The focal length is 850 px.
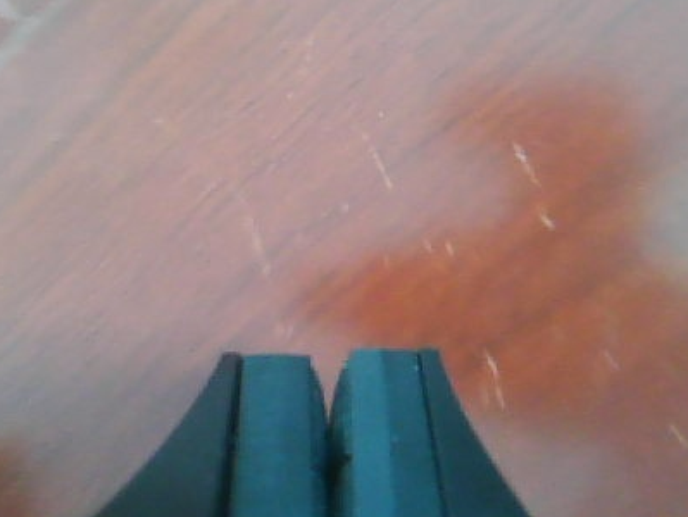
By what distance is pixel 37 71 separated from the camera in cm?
20.1

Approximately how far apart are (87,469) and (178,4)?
4.26 inches

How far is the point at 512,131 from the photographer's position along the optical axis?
184 mm

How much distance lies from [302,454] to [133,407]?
0.11 metres

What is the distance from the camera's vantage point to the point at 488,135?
0.607ft

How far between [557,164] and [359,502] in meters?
0.12

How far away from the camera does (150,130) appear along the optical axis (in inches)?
7.63

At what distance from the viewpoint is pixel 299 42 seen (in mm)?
189

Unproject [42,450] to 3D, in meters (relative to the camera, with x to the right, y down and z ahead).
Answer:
(-0.068, 0.043, 0.197)

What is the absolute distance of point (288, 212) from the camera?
190 mm

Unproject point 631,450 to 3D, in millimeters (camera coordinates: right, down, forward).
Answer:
(59, 39, 181)

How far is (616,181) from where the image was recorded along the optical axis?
0.592 ft

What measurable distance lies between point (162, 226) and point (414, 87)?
6.5cm

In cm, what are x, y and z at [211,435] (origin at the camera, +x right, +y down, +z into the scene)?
(-1.4, 1.9, 9.2)

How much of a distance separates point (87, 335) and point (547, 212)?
106 mm

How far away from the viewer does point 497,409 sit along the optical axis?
7.36 inches

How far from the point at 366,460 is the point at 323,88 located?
116mm

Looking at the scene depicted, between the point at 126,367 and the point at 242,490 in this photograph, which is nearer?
the point at 242,490

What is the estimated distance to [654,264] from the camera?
0.588 ft

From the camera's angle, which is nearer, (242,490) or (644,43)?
(242,490)
